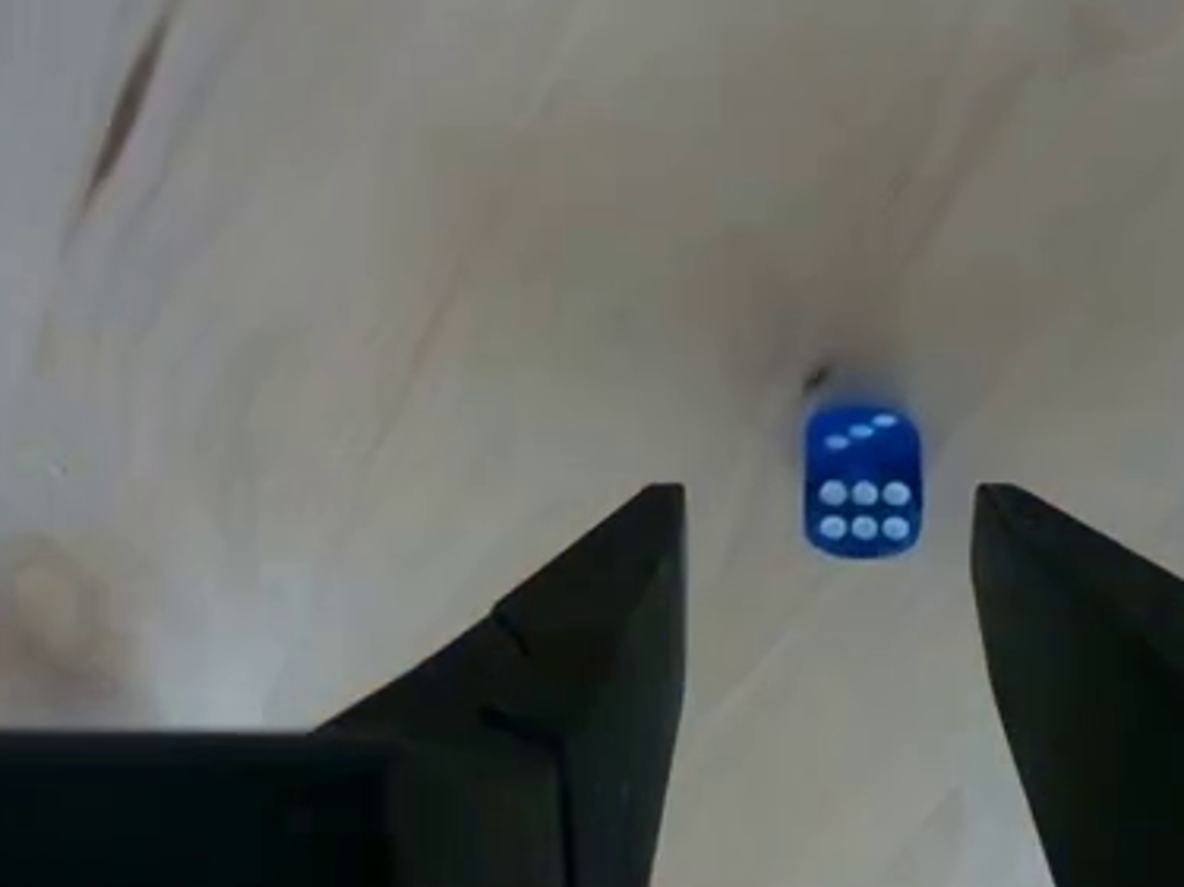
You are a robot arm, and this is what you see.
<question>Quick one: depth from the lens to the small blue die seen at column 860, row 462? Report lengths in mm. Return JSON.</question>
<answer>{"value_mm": 122}</answer>
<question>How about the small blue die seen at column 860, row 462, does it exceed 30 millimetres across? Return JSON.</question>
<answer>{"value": false}</answer>
